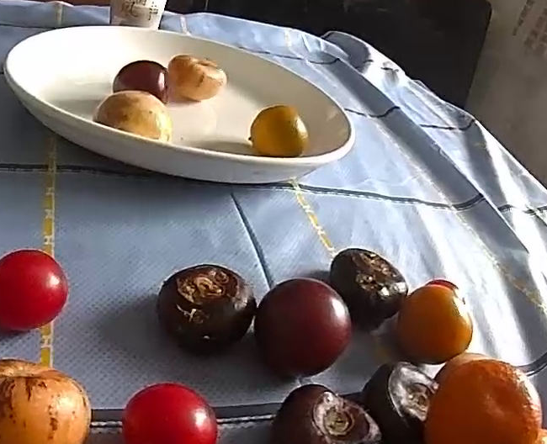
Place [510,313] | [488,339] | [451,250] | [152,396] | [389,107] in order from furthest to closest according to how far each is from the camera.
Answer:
[389,107], [451,250], [510,313], [488,339], [152,396]

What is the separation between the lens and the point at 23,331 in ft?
0.591

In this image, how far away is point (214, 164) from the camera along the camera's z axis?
0.900 ft

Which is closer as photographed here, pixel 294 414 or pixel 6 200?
pixel 294 414

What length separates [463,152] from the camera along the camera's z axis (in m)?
0.553

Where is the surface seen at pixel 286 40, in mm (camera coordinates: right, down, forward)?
(30, -255, 705)

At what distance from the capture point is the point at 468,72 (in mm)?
1665

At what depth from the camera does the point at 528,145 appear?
158.4 centimetres

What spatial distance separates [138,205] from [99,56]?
0.673ft

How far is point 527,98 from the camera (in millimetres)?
1564

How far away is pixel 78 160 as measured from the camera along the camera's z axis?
29.2cm

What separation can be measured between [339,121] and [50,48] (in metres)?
0.232

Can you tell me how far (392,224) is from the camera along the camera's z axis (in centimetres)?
35.7

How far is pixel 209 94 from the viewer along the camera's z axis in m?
0.391

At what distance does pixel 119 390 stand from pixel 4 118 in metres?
0.227

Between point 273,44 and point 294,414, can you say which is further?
point 273,44

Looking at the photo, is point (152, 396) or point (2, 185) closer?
point (152, 396)

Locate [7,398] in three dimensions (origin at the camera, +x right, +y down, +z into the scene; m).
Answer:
(-0.071, 0.048, 0.121)

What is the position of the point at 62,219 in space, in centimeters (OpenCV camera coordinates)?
(-10.4, -0.3, 24.3)

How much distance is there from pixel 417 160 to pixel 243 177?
0.248m

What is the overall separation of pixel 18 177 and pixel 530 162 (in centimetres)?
168.0

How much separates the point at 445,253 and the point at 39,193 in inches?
10.46

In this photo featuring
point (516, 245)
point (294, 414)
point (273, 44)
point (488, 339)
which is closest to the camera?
point (294, 414)
